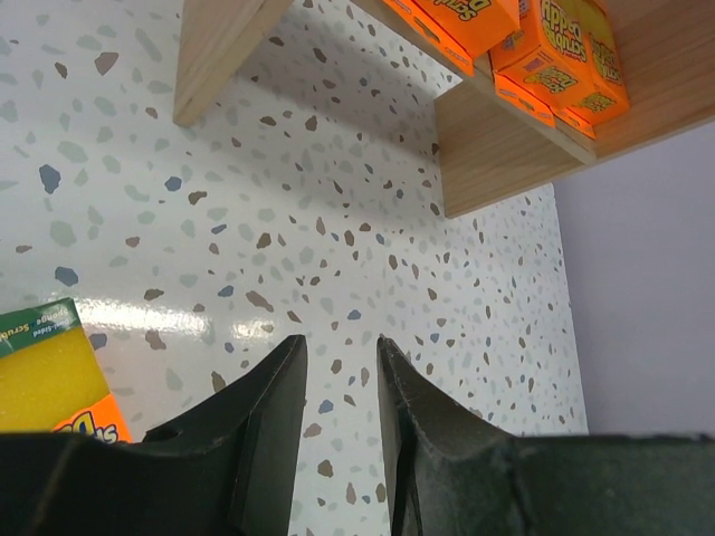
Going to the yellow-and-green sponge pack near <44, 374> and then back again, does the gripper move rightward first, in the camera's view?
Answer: no
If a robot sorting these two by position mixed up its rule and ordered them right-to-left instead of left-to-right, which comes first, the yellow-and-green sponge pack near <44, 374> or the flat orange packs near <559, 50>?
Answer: the flat orange packs
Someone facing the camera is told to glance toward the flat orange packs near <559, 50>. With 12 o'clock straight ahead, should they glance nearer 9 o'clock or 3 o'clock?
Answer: 9 o'clock
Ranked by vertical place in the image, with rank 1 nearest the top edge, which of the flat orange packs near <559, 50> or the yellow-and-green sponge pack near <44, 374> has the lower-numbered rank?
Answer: the flat orange packs
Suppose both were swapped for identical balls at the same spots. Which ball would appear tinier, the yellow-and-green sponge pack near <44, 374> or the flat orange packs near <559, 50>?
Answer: the flat orange packs
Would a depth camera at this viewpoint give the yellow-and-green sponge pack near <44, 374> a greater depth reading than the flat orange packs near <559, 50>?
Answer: no
